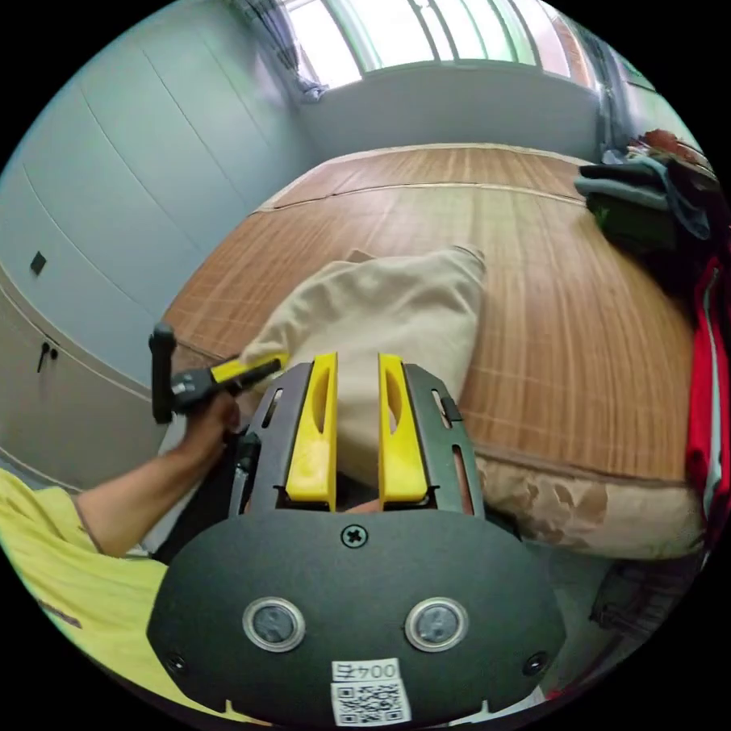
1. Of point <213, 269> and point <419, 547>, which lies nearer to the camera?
point <419, 547>
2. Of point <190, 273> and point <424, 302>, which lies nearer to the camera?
point <424, 302>
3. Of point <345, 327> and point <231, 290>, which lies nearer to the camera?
point <345, 327>
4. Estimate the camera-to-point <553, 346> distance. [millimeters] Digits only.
276
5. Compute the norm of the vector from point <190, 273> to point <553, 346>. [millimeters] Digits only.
1832
